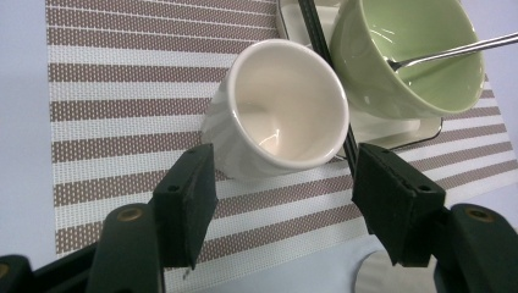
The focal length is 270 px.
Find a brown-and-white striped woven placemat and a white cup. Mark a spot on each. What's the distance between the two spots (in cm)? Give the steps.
Brown-and-white striped woven placemat: at (143, 54), depth: about 16.9 cm
White cup: at (275, 123), depth: about 18.5 cm
Offset in the image plane: about 9.6 cm
Depth offset = 18.5 - 16.9 = 1.6 cm
Total distance = sqrt(offset in the image plane^2 + depth offset^2) = sqrt(9.6^2 + 1.6^2) = 9.7 cm
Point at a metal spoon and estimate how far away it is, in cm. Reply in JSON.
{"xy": [469, 50], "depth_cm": 20.5}
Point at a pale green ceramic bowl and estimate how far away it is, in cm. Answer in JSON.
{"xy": [398, 29], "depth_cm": 23.3}
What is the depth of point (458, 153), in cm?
27.8
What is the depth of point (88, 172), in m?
0.142
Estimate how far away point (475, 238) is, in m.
0.058
